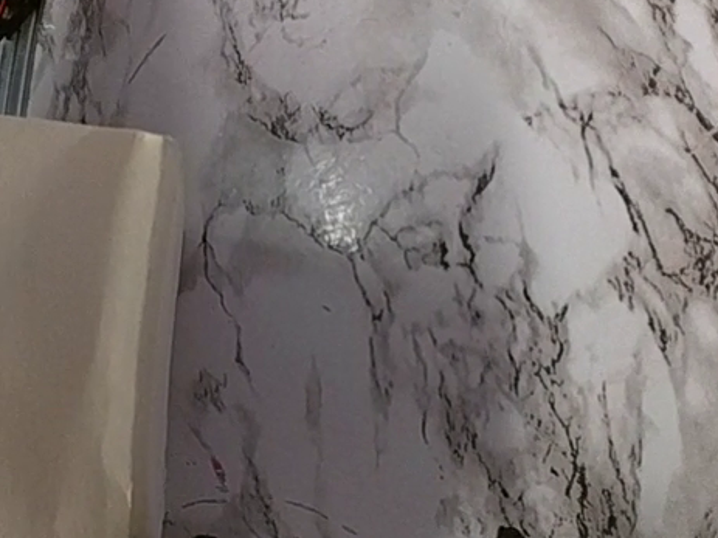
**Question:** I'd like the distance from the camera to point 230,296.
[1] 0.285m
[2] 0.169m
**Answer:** [2] 0.169m

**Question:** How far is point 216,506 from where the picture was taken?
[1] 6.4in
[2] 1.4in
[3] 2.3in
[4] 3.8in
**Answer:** [1] 6.4in

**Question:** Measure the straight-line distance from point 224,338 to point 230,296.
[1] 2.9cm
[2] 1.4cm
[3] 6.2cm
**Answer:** [2] 1.4cm

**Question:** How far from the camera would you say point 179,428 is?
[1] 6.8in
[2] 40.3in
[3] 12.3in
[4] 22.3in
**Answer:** [1] 6.8in

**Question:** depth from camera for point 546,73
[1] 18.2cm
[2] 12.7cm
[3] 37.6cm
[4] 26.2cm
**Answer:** [2] 12.7cm

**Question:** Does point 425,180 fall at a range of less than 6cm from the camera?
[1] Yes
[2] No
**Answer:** [2] No

